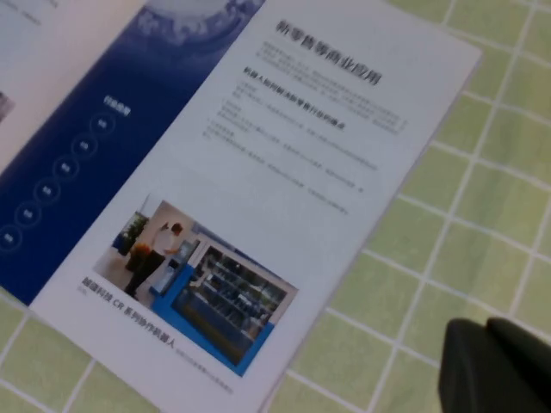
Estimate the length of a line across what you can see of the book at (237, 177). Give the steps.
Real size ≈ 21.1 cm
Opposite edges: (80, 77), (356, 253)
Size in the image = √((356 − 80)² + (253 − 77)²) = 327 px
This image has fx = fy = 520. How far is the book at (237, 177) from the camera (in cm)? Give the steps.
Depth = focal length × real size / size in the image = 520 × 21.1 / 327 = 33.6 cm
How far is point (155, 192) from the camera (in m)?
0.318
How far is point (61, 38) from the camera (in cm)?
35.7
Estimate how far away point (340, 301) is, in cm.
29.6
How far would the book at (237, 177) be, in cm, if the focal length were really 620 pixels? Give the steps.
Depth = focal length × real size / size in the image = 620 × 21.1 / 327 = 40.0 cm
